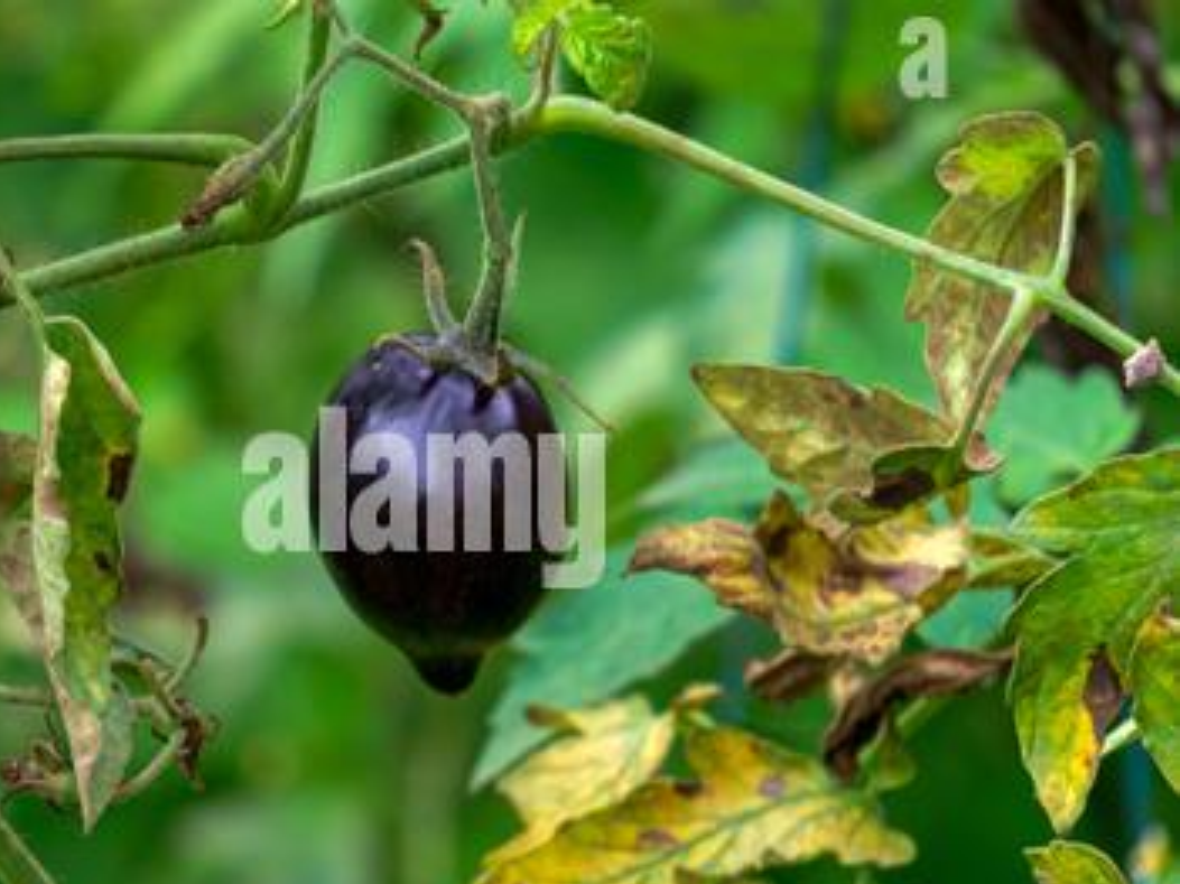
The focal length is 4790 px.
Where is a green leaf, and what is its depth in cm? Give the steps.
Position in the image: (82, 549)
Edges: (75, 320), (89, 825)
Size in pixels = sqrt((89 - 75)**2 + (825 - 320)**2) = 505 px
Real size ~ 7.2 cm
Distance = focal length * real size / size in pixels = 4790 * 7.2 / 505 = 68.3 cm
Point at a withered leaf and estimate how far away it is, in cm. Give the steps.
Position in the image: (821, 576)
Edges: (633, 559), (959, 586)
Size in pixels = sqrt((959 - 633)**2 + (586 - 559)**2) = 327 px
Real size ~ 5.2 cm
Distance = focal length * real size / size in pixels = 4790 * 5.2 / 327 = 76.2 cm
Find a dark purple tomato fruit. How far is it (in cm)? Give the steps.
Position in the image: (462, 478)
Edges: (421, 334), (455, 694)
Size in pixels = sqrt((455 - 421)**2 + (694 - 334)**2) = 362 px
Real size ~ 5.5 cm
Distance = focal length * real size / size in pixels = 4790 * 5.5 / 362 = 72.8 cm
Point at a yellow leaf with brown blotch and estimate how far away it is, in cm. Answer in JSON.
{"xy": [663, 852], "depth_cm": 78.7}
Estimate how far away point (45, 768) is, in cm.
74.7
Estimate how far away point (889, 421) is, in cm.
72.4
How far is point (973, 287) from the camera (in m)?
0.74
